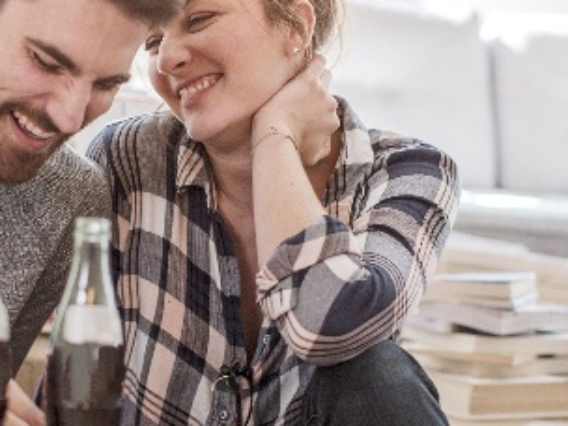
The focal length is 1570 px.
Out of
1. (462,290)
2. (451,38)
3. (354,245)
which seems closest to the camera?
(354,245)

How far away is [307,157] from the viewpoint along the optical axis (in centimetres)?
183

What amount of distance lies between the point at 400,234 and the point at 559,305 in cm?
84

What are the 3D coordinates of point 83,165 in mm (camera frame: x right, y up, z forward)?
(-220, 52, 1712)

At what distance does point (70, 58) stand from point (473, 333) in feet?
3.10

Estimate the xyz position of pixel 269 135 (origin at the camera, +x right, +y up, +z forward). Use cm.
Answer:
(-2, 9, 173)

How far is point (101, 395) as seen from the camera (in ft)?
3.78

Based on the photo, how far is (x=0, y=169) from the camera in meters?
1.56

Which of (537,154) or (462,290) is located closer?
(462,290)

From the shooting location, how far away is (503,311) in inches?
88.3

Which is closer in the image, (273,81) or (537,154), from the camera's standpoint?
(273,81)

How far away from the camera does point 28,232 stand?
1.63 metres

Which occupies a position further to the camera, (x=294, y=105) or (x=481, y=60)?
(x=481, y=60)

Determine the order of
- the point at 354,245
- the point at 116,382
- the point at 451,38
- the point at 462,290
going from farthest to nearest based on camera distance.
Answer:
the point at 451,38
the point at 462,290
the point at 354,245
the point at 116,382

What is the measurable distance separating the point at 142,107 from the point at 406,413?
721mm

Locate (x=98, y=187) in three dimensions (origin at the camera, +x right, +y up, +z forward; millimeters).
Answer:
(-205, 28, 1718)

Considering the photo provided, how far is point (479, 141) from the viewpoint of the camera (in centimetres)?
436

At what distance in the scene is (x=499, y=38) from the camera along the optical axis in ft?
14.7

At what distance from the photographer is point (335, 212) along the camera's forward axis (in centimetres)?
179

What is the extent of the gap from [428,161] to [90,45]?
46cm

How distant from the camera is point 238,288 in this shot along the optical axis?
176 centimetres

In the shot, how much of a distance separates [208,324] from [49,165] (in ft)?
0.85

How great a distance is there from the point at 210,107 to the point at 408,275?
314mm
